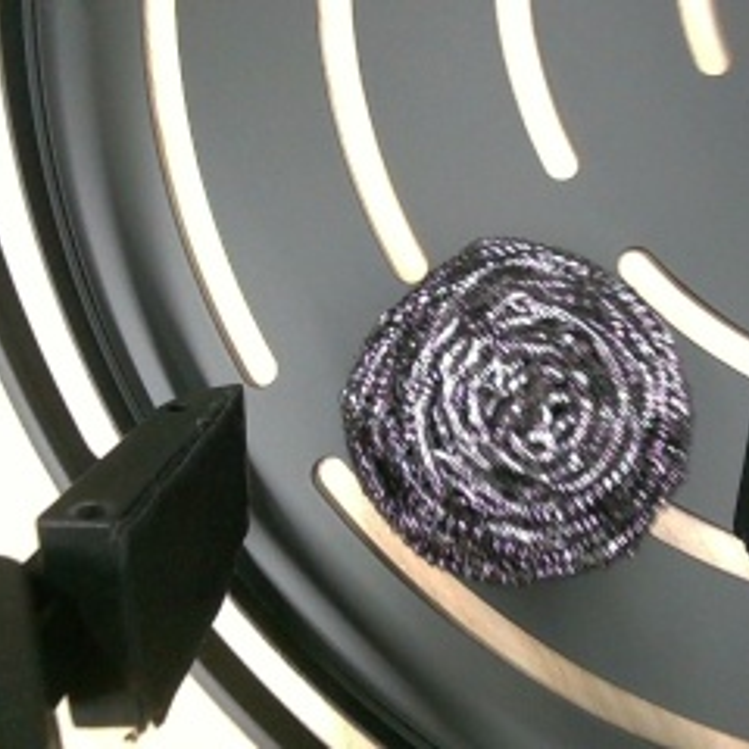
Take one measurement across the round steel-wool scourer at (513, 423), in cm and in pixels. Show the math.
Physical size: about 5.8 cm
Edge pixels: (425, 554), (613, 278)
Size in the image = sqrt((613 - 425)^2 + (554 - 278)^2) = 334 px
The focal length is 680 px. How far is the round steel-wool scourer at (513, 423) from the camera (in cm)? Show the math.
Distance = focal length * physical size / size in the image = 680 * 5.8 / 334 = 11.8 cm
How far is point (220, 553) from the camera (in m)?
0.087
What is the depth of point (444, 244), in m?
0.152
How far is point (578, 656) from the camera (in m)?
0.149
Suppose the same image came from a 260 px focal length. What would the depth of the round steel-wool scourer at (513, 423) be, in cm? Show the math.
Distance = focal length * physical size / size in the image = 260 * 5.8 / 334 = 4.5 cm
